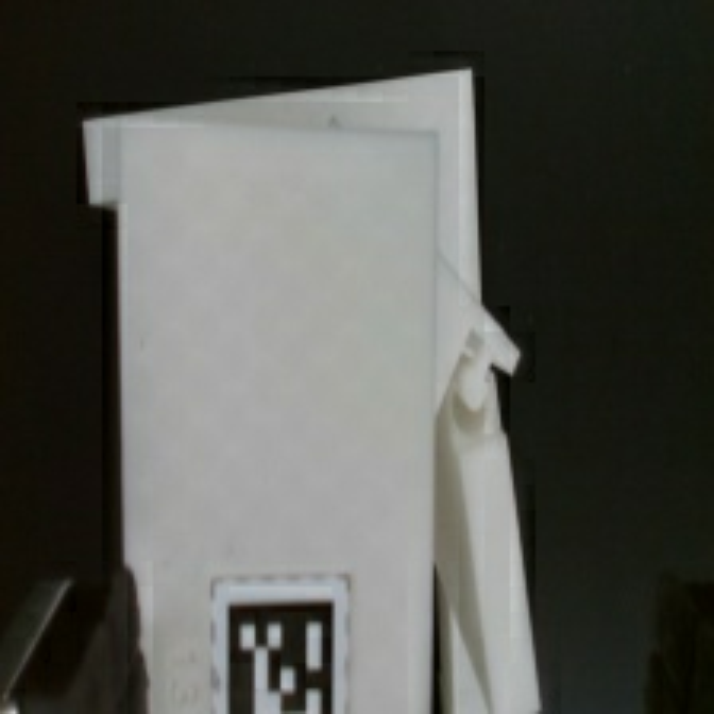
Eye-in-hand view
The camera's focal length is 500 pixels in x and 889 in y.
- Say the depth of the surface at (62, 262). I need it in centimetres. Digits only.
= 25
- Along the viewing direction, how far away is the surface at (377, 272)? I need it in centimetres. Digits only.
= 9
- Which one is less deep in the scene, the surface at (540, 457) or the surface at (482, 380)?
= surface at (482, 380)
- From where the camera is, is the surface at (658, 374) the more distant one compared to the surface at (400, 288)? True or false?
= true
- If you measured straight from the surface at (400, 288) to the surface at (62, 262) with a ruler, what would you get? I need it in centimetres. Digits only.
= 22
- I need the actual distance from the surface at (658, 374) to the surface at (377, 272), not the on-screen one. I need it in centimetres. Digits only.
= 24
